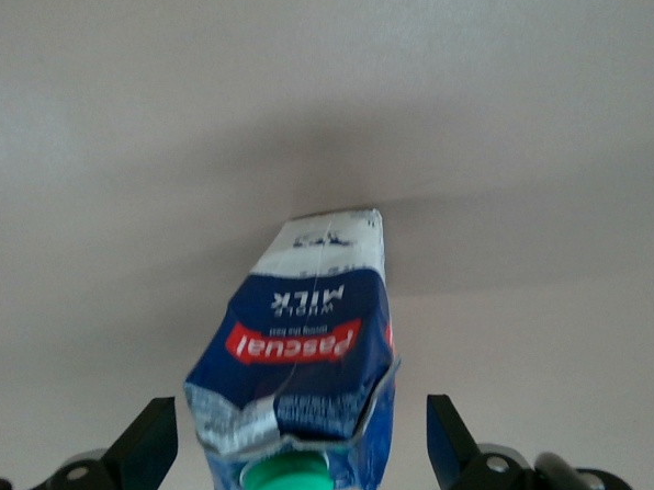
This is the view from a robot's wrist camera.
- The carton near (305, 345) or the spot at pixel (578, 160), farther from camera?
- the spot at pixel (578, 160)
- The spot at pixel (323, 140) or the spot at pixel (248, 300), farther from camera?
- the spot at pixel (323, 140)
- The spot at pixel (262, 204) or the spot at pixel (308, 422), farther from camera?
- the spot at pixel (262, 204)
